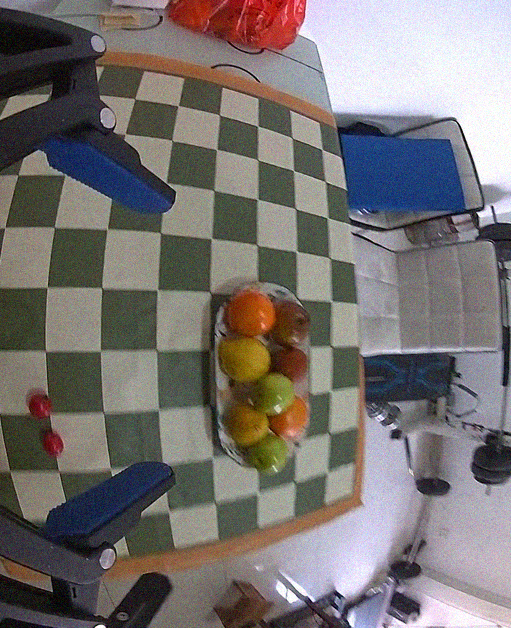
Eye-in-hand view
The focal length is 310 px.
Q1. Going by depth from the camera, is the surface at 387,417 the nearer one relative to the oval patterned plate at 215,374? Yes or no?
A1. no

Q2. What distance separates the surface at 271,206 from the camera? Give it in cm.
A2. About 48.4 cm from the camera.

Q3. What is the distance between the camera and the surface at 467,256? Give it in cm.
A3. That's 87.7 cm.

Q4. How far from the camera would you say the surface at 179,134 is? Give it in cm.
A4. Depth: 41.3 cm.

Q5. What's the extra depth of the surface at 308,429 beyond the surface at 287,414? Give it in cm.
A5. Depth difference is 8.3 cm.

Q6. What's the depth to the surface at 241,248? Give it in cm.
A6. About 45.3 cm.

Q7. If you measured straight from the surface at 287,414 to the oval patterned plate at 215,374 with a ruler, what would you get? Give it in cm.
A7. Somewhere around 11.5 cm.

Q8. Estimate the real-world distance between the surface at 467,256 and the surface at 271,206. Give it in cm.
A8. I get 81.1 cm.

